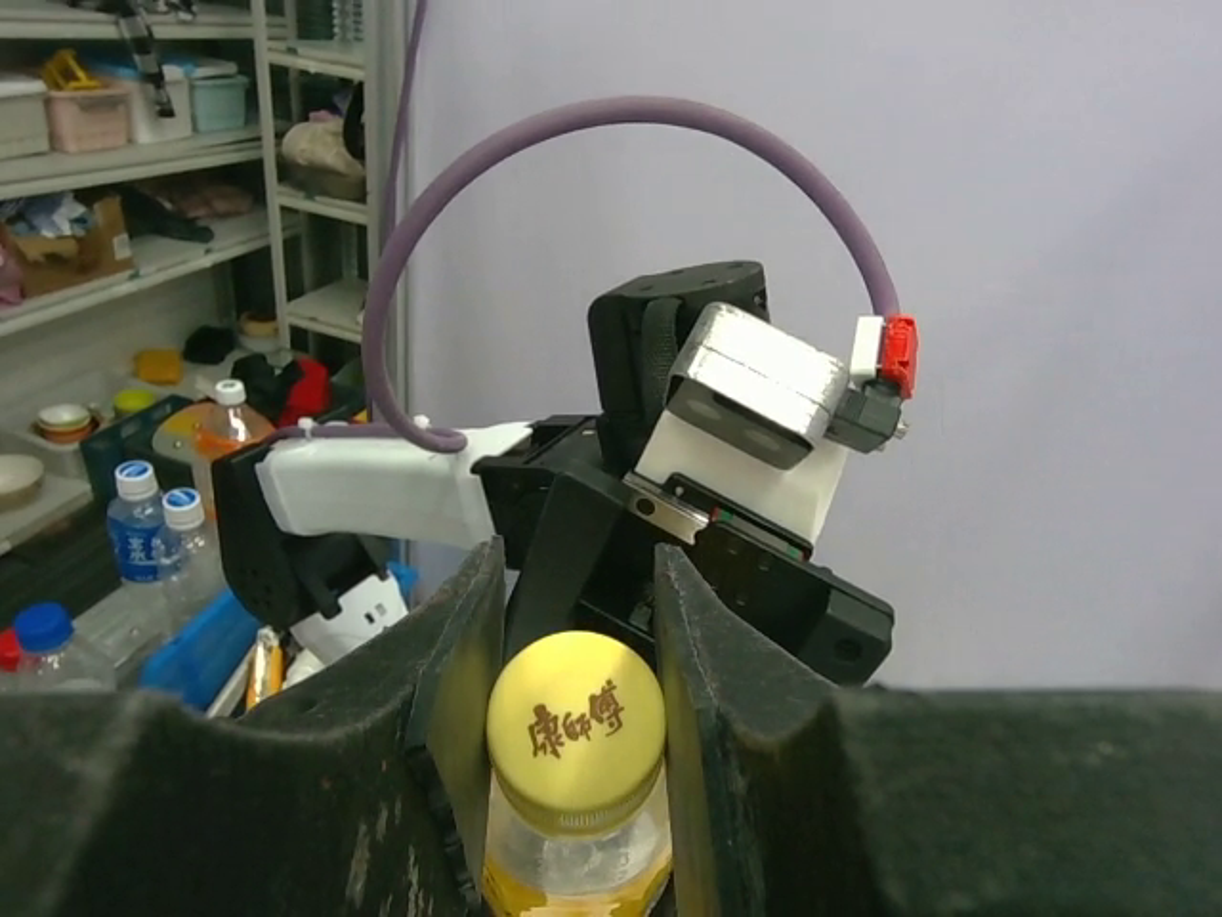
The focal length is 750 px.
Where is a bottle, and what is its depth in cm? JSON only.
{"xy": [579, 816], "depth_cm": 11.0}
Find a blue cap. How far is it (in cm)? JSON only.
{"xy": [44, 625], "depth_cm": 56.5}
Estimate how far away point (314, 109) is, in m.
2.379
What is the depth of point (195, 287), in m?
2.601
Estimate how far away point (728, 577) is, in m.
0.221
